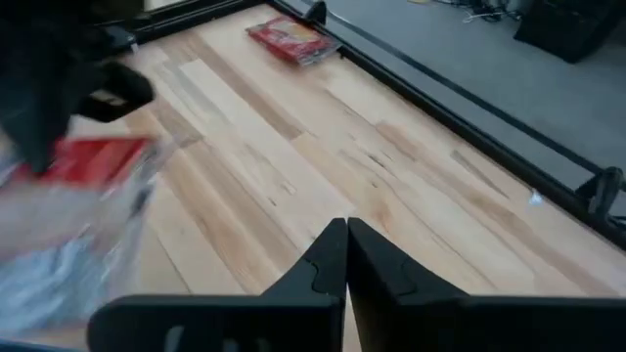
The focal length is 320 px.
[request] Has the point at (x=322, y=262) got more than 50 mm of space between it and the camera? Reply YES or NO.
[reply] YES
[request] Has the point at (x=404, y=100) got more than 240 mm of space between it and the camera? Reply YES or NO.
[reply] YES
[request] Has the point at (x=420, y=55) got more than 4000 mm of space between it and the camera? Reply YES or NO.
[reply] NO
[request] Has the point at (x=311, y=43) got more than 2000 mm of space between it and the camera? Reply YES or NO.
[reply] NO
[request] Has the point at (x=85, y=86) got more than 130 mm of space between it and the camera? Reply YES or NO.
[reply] YES
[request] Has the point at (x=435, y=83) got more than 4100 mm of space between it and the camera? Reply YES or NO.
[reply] NO
